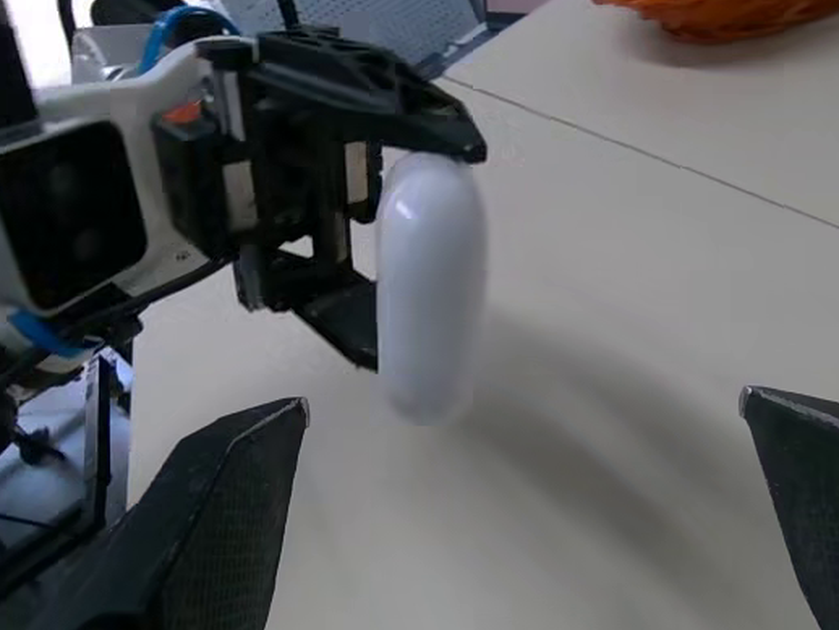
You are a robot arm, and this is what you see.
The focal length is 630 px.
Looking at the picture, what's the actual width of the case (centimeters)? Tell me briefly. To grasp the case, the gripper must open about 2.1 cm.
how long is the thing, the case
Give it in centimeters. Tell me briefly. Measured along its longest side, the case is about 5.4 cm.
